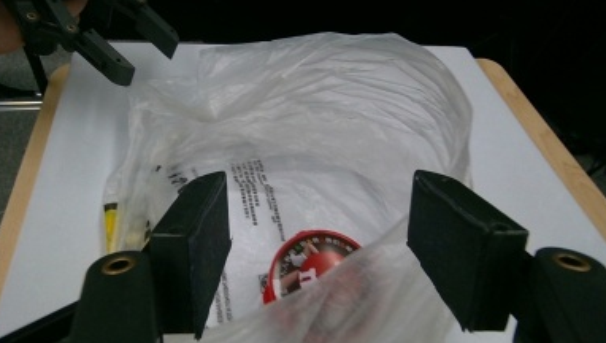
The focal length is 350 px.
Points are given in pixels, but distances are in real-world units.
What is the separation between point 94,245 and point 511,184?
0.39 m

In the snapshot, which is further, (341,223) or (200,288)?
(341,223)

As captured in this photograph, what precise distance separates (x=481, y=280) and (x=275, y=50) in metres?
0.20

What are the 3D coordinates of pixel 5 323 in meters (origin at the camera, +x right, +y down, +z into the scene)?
(-0.197, 0.100, 0.218)

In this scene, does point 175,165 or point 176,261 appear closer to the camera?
point 176,261

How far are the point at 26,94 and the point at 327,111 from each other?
131.8 centimetres

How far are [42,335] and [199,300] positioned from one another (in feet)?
0.09

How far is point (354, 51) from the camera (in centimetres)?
23.6

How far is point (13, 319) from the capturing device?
220mm

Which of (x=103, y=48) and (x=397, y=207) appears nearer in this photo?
(x=103, y=48)

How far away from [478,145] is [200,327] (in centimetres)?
38.3

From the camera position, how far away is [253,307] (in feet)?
0.81

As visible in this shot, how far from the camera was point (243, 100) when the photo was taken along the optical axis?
9.45 inches

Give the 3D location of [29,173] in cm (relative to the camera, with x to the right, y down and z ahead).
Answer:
(-24.4, 0.2, 29.5)

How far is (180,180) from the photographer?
0.957 ft

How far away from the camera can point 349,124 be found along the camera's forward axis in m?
0.29

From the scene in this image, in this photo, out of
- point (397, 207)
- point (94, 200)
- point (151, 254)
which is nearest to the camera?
point (151, 254)

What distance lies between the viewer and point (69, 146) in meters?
0.30

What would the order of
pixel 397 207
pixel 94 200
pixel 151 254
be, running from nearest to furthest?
pixel 151 254
pixel 94 200
pixel 397 207

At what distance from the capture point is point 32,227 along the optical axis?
0.840ft

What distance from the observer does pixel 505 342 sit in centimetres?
26.5

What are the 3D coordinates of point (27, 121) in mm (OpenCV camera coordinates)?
(-919, -167, 1104)

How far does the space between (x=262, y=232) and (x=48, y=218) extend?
170 mm
